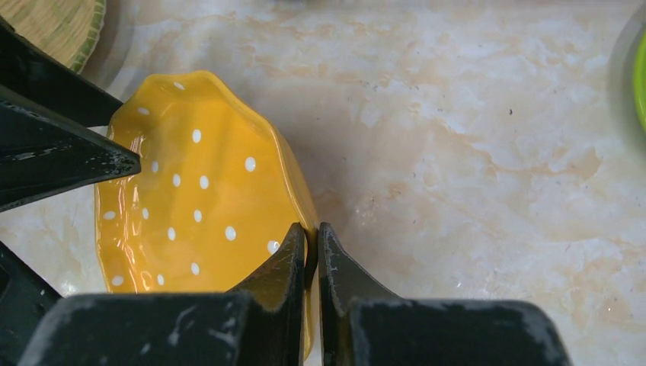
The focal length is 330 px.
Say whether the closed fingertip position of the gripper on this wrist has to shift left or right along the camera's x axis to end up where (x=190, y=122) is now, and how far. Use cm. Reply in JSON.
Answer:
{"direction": "left", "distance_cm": 7.3}

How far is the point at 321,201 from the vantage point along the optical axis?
229mm

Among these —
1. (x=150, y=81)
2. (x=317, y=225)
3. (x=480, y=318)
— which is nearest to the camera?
(x=480, y=318)

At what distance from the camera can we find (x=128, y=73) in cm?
28.1

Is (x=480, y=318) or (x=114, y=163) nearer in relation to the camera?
(x=480, y=318)

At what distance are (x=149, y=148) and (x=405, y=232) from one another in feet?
0.577

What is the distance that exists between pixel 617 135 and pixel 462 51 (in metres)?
0.105

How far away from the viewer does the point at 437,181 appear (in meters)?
0.214

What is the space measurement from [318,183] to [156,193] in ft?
0.351

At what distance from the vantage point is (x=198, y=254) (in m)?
0.196

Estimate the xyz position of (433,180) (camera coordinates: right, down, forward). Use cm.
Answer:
(7.2, -0.3, 21.5)

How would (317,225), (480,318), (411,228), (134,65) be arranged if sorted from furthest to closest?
(134,65) > (411,228) > (317,225) > (480,318)

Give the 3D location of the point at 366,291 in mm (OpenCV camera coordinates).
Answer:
(10, 25, 77)

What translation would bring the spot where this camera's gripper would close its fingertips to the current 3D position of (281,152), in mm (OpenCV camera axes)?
(-15, -36, 4)

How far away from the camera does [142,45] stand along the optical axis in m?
0.281

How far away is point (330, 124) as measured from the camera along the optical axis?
235 mm

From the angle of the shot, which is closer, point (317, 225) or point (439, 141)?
point (317, 225)

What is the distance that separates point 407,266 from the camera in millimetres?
211

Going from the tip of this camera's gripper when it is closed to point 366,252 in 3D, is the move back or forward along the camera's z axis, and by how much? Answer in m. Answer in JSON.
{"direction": "forward", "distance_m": 0.069}

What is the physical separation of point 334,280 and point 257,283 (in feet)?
0.063

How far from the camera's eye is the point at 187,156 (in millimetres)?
196

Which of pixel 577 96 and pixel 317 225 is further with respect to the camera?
pixel 577 96

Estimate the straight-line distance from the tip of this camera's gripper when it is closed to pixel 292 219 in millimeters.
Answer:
15

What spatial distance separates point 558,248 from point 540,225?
0.016 m

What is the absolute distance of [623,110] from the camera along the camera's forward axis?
19.6cm

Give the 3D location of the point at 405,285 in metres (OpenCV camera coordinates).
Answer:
(0.053, 0.064, 0.210)

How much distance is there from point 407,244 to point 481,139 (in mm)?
82
